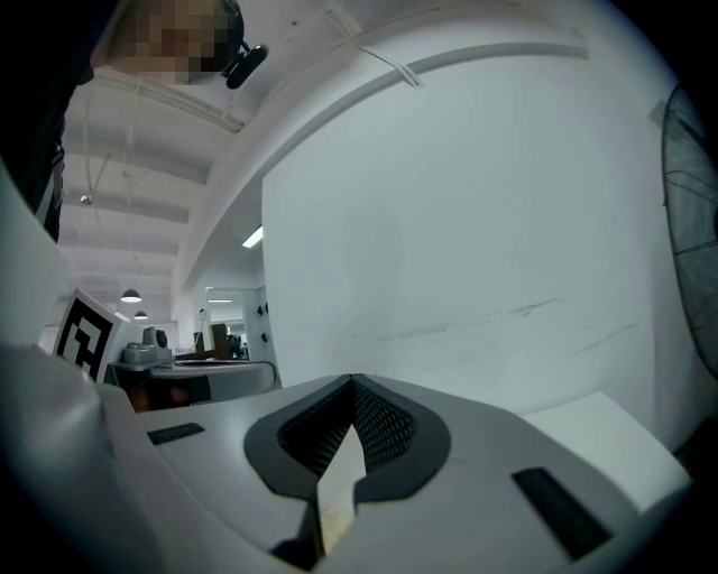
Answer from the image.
<question>which one closer to camera, the spot at pixel (283, 270) or the spot at pixel (425, 253)?</question>
<answer>the spot at pixel (425, 253)</answer>
<question>How far is the spot at pixel (327, 294) from where the picture was taken (centimetres)?</question>
<answer>62.0 cm</answer>
<question>Please tell me the depth of the spot at pixel (353, 155) as seen from the camera. [centimetres]</question>
<answer>57.6 cm</answer>
<question>The spot at pixel (441, 323) is how far from the camera (centimetres)?</question>
<answer>42.8 cm</answer>
<question>How far off is the spot at pixel (463, 207) from whoever took this picture (centimetres)?</question>
<answer>39.8 cm</answer>
